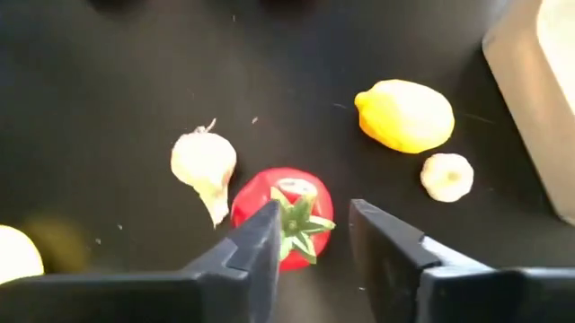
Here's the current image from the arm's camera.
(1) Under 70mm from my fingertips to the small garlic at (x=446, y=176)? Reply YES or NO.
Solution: NO
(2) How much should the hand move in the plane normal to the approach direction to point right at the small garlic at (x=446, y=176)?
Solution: 0.098m to the right, then 0.026m down
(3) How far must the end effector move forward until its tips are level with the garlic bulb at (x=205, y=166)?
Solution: 0.094m
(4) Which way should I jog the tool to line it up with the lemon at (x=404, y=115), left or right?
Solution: right
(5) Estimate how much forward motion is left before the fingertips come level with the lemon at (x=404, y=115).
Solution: 0.098m
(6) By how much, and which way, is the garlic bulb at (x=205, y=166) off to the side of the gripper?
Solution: 0.072m to the left
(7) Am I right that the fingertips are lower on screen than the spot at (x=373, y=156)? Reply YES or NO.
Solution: YES
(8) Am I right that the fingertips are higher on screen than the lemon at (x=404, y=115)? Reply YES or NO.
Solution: NO
